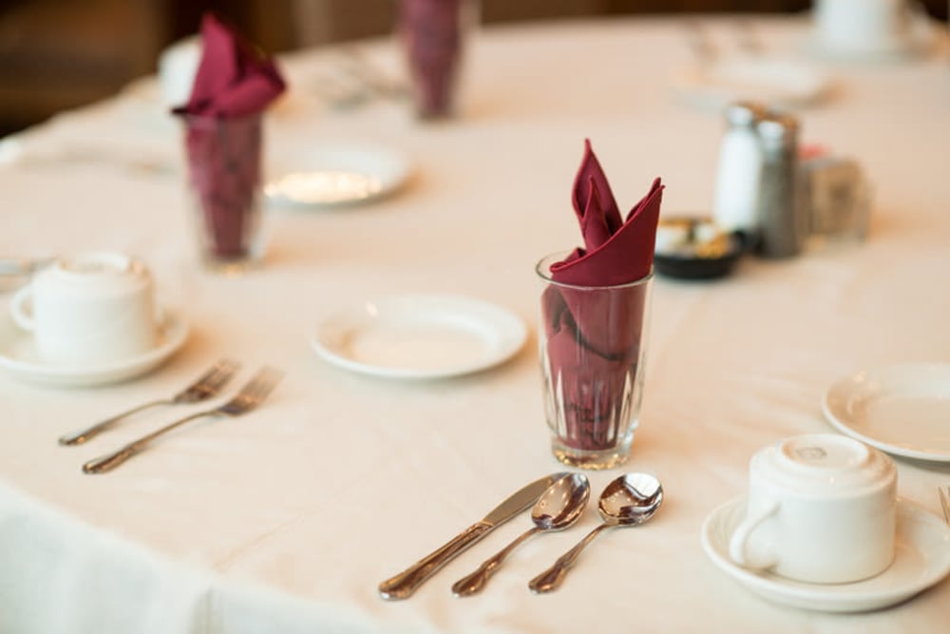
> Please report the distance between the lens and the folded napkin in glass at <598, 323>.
About 121.7 cm.
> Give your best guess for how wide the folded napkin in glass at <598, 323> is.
Best guess: 6.8 cm.
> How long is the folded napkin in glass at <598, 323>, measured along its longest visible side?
I'd say 22.0 cm.
